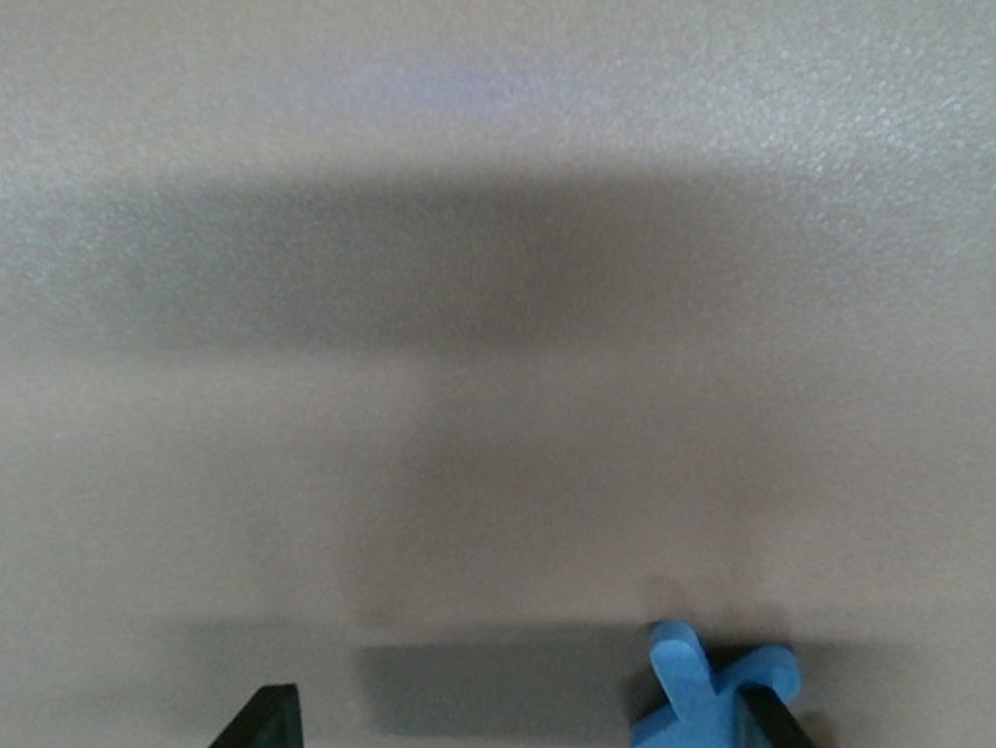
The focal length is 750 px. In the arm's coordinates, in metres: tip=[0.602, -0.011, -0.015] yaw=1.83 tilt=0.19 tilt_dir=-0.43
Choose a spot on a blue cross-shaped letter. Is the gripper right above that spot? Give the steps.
Blue cross-shaped letter: at (692, 727)
Where the gripper would land: (521, 692)
Gap right in the picture ≈ 0.036 m
Gap up in the picture ≈ 0.004 m
Picture right, in the arm's axes = (cos(yaw), sin(yaw)) = (cos(1.83), sin(1.83)) = (-0.256, 0.967)
Picture up, in the arm's axes = (-sin(yaw), cos(yaw)) = (-0.967, -0.256)
Move = gap right × picture right + gap up × picture up = 0.036 × (-0.256, 0.967) + 0.004 × (-0.967, -0.256) = (-0.013, 0.034) m
Target = tip + move = (0.602, -0.011) + (-0.013, 0.034) = (0.589, 0.023) m
Distance to move = √((-0.013)² + 0.034²) = 0.036 m
Lined up (within 0.02 m)? 0.036 ≥ 0.02, so no
